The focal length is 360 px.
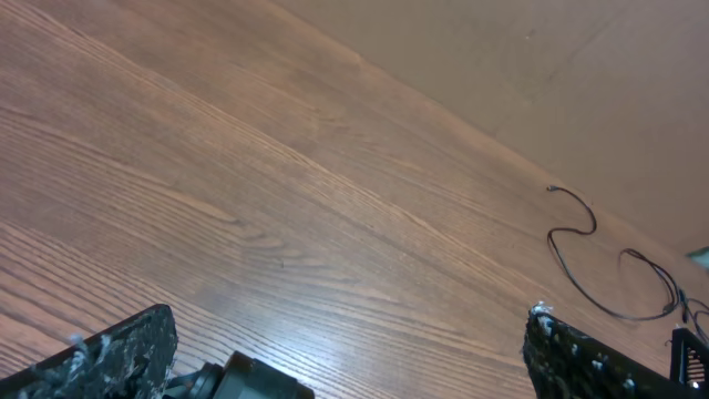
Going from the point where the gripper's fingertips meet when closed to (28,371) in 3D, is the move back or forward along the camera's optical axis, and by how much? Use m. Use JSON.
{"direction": "back", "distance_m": 0.035}

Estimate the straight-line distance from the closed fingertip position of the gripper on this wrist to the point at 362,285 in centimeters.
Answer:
41.4

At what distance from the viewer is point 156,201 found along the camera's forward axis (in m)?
0.44

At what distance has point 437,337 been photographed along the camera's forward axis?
50.7 centimetres

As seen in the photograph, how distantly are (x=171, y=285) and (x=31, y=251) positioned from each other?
0.439 feet

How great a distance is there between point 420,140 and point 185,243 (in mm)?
499

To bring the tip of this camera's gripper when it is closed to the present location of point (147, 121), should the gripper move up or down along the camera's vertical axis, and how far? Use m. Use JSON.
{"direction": "up", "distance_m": 0.143}

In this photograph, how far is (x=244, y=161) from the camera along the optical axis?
528mm

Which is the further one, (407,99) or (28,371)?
(407,99)

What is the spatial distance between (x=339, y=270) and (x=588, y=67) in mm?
666

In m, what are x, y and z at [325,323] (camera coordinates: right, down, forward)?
(-0.038, 0.153, 0.449)

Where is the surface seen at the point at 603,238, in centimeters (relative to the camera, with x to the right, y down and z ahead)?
(59.4, 9.3, 85.7)

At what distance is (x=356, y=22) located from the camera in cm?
78.7

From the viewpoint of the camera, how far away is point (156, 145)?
1.574ft

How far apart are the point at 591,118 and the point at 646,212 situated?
0.35 meters

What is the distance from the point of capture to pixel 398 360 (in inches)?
18.25

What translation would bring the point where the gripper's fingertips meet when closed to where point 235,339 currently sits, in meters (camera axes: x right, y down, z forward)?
(-0.131, 0.120, 0.299)

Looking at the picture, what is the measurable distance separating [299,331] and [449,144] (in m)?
0.53

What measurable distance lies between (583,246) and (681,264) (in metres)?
0.41

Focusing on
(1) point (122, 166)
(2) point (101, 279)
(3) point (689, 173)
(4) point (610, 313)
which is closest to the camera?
(2) point (101, 279)

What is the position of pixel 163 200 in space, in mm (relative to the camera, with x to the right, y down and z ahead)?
(-238, 0, 443)

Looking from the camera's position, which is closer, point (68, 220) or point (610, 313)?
point (68, 220)

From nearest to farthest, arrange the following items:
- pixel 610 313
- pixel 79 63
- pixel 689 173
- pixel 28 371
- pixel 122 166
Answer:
pixel 28 371 < pixel 122 166 < pixel 79 63 < pixel 610 313 < pixel 689 173

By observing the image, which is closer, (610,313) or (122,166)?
(122,166)

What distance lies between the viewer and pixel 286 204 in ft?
1.70

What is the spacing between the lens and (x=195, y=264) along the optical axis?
41.8 centimetres

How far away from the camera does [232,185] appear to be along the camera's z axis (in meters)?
0.50
